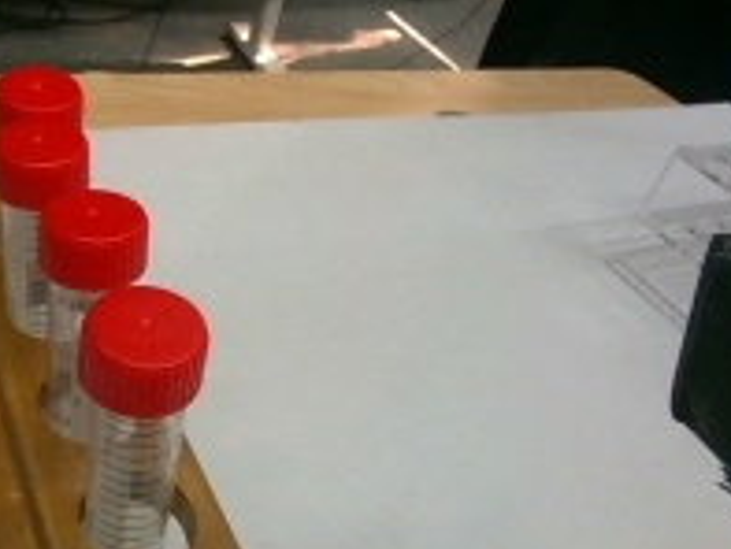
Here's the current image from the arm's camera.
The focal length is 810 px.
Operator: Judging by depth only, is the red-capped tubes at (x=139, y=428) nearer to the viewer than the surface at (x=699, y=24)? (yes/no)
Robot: yes
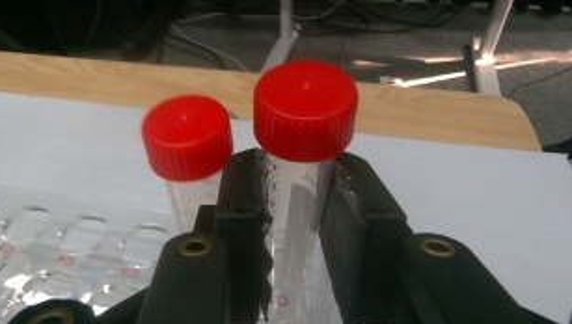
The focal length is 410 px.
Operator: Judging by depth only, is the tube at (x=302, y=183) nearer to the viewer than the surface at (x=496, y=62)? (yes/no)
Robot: yes
